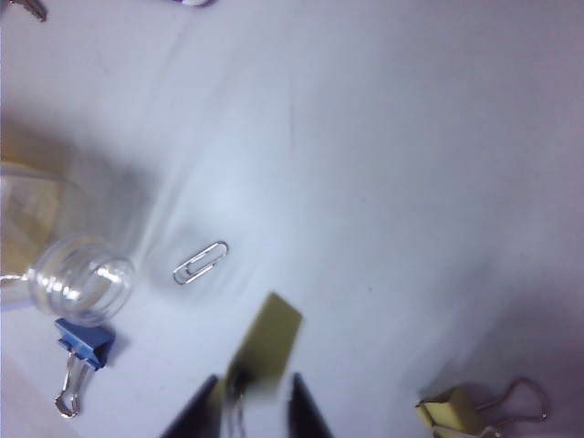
Operator: What's the depth of point (212,136) in this frame? Measure in mm. Number only.
Robot: 173
Operator: Give me the range from the camera to point (434,135). Measure in mm. Number only.
Robot: 142
Operator: Point (8,149) or point (252,159): which one is nearer the camera?
Robot: point (252,159)
